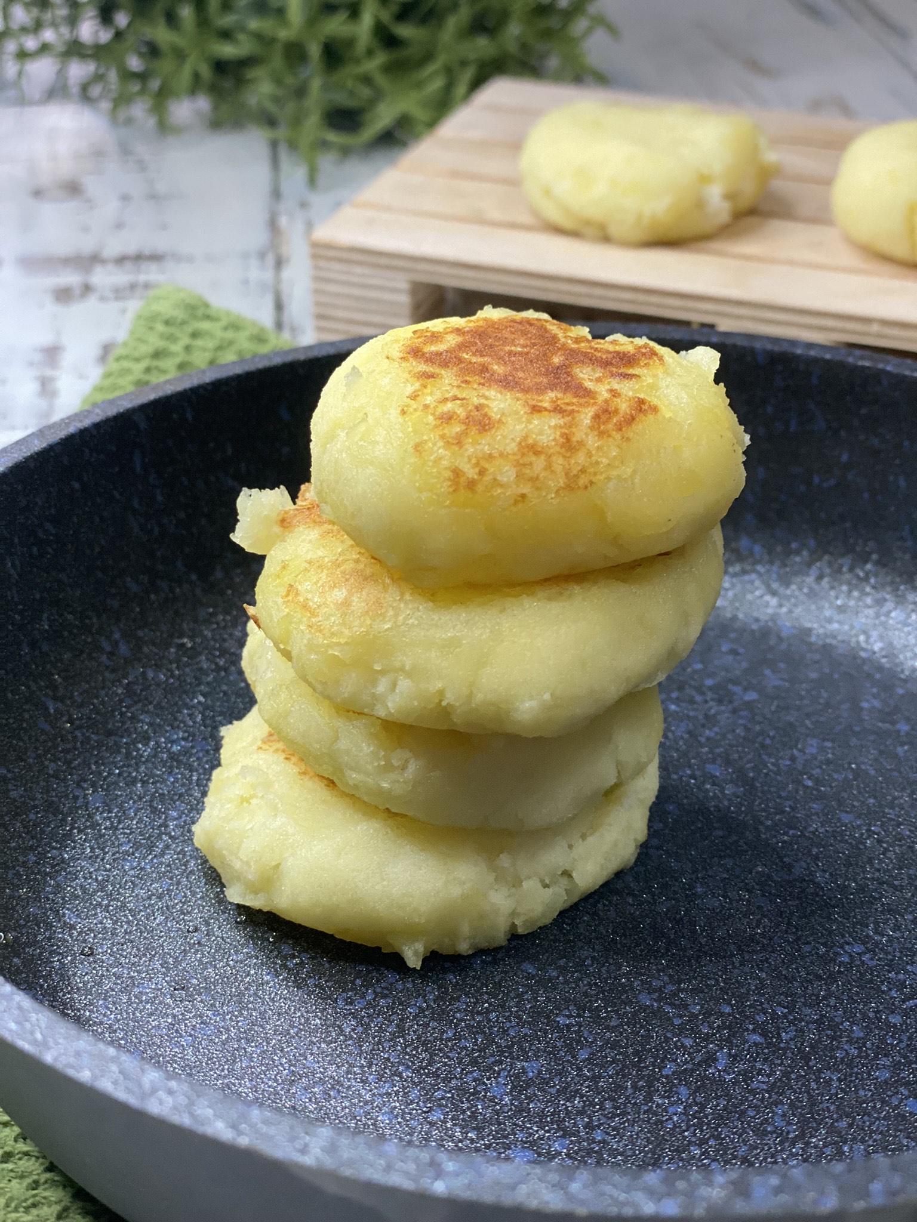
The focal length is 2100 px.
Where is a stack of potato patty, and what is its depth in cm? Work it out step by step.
Location: (468, 630)
Edge pixels: (341, 934), (591, 338)
Apparent size = √((591 − 341)² + (934 − 338)²) = 646 px
Actual size ≈ 10.0 cm
Distance from the camera = focal length × actual size ÷ apparent size = 2100 × 10.0 ÷ 646 = 32.5 cm
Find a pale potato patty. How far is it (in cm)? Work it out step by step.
Location: (476, 632)
Edge pixels: (256, 621), (692, 643)
Apparent size = √((692 − 256)² + (643 − 621)²) = 437 px
Actual size ≈ 6.6 cm
Distance from the camera = focal length × actual size ÷ apparent size = 2100 × 6.6 ÷ 437 = 31.7 cm
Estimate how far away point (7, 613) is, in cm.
38.7
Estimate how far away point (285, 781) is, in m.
0.353
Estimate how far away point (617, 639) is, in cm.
31.7
